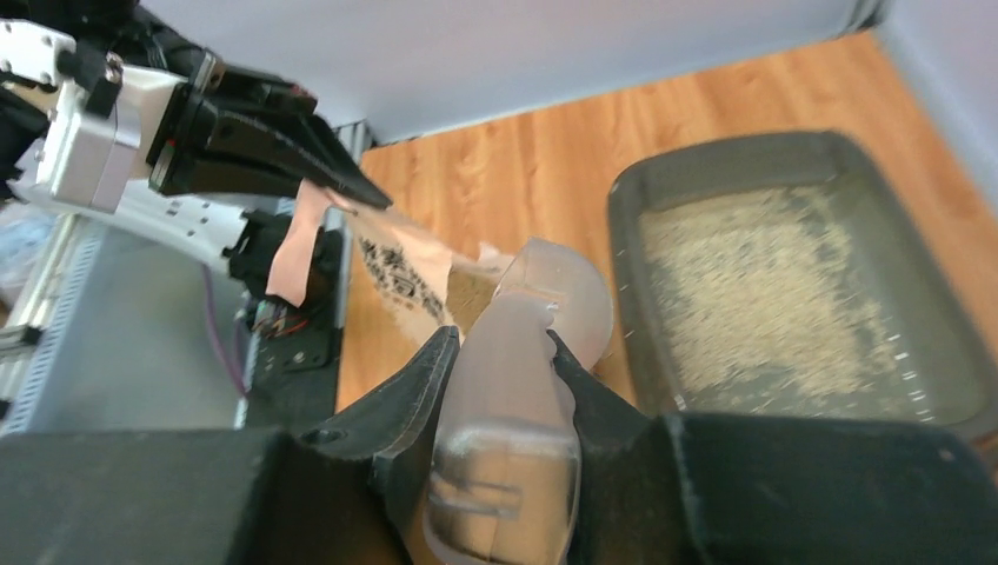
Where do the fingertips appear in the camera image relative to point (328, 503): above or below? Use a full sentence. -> The fingertips appear above point (328, 503) in the camera image.
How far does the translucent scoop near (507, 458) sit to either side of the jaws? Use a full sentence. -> For the fingers to line up with the translucent scoop near (507, 458), the hand should shift 9 millimeters to the right.
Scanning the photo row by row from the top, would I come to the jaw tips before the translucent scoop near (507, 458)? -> Yes.
